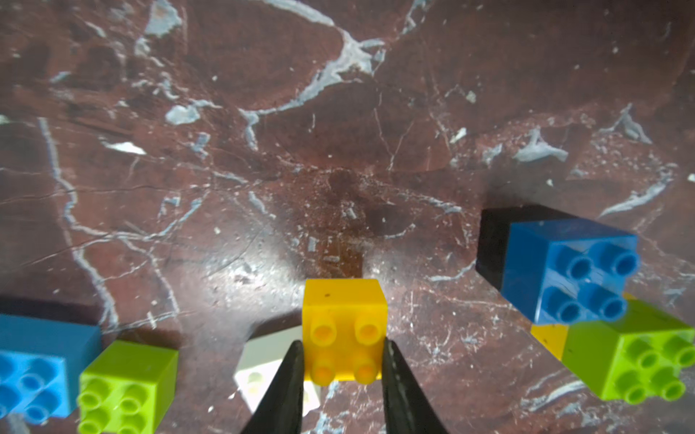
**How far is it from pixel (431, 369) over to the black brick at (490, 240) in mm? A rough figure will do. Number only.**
81

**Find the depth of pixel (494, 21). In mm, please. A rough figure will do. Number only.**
98

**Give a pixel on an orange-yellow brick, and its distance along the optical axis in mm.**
(344, 319), 89 millimetres

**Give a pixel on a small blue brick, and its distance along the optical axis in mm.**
(568, 271), 81 millimetres

